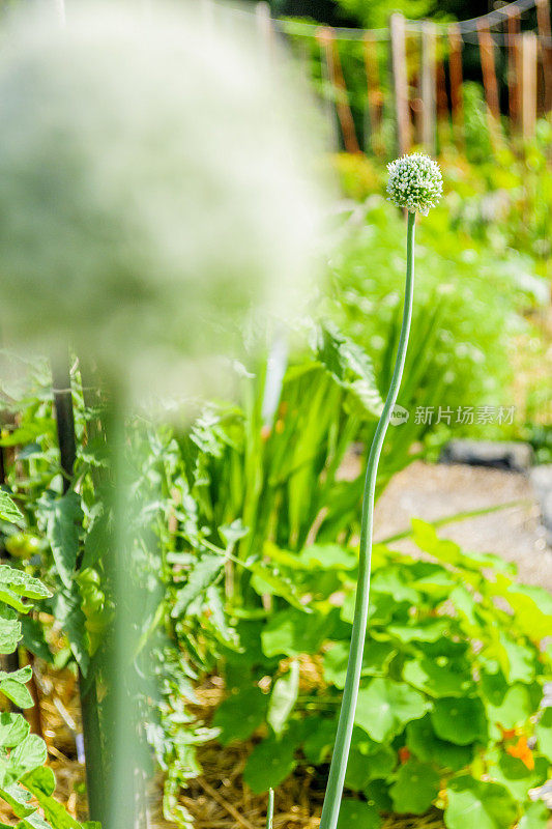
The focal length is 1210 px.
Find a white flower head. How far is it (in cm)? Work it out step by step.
Pixel: (415, 182)
Opposite edges: (406, 155), (425, 215)
Apparent size = √((425 - 406)² + (215 - 155)²) = 63 px
Real size ≈ 6.0 cm
Depth = focal length × real size / apparent size = 1210 × 6.0 / 63 = 115.2 cm
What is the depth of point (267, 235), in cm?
98.1
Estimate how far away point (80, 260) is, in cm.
96.6
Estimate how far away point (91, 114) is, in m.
0.954
